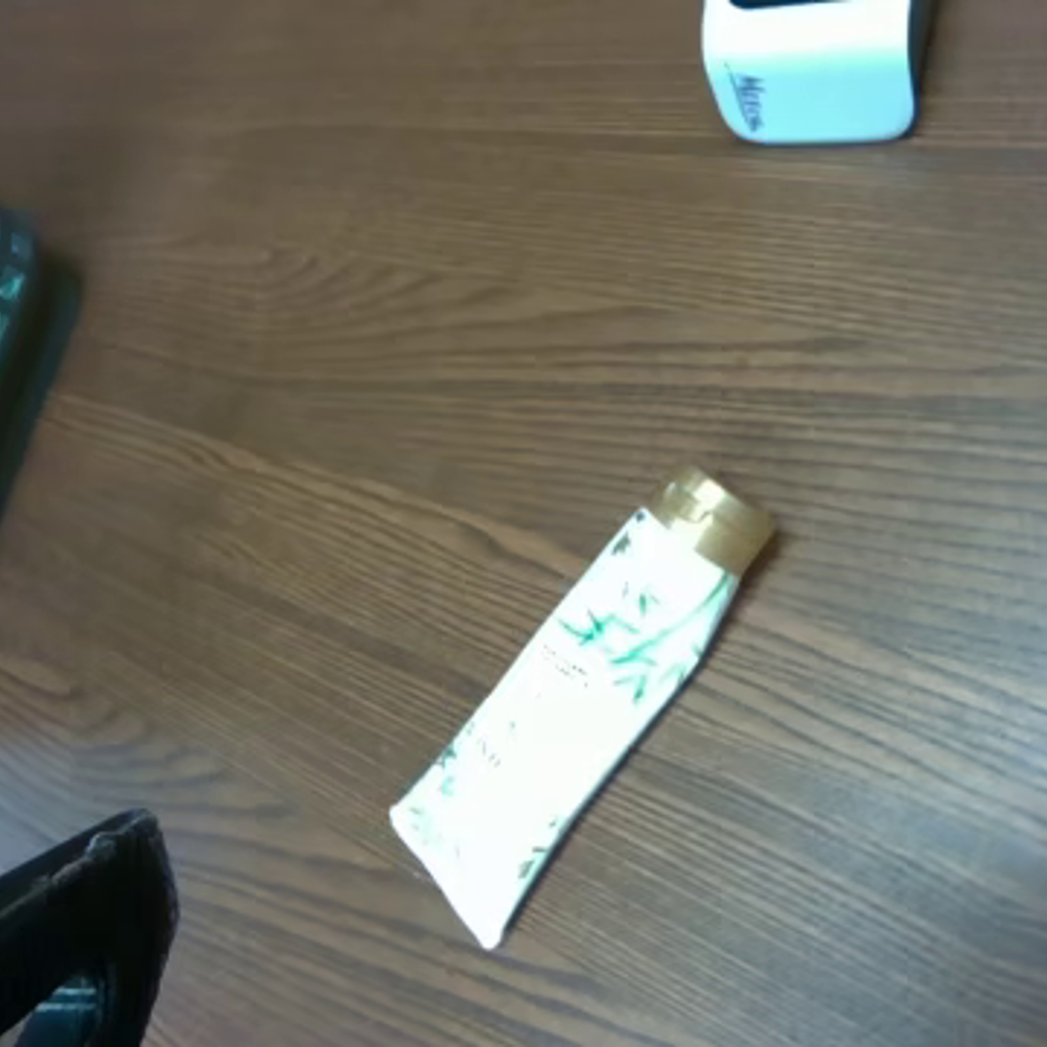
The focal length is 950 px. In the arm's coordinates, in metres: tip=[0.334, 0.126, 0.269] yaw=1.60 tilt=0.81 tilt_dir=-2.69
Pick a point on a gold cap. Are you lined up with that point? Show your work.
Gold cap: at (722, 524)
Spot straight below the gripper: (925, 827)
Offset right in the image ≈ -0.064 m
Offset up in the image ≈ 0.111 m
Image right, in the arm's axes = (cos(yaw), sin(yaw)) = (cos(1.60), sin(1.60)) = (-0.029, 1.000)
Image up, in the arm's axes = (-sin(yaw), cos(yaw)) = (-1.000, -0.029)
Move = offset right × image right + offset up × image up = -0.064 × (-0.029, 1.000) + 0.111 × (-1.000, -0.029) = (-0.109, -0.067) m
Target = tip + move = (0.334, 0.126) + (-0.109, -0.067) = (0.225, 0.059) m
Length of the move = √((-0.109)² + (-0.067)²) = 0.128 m
Lined up (within 0.02 m)? 0.128 ≥ 0.02, so no
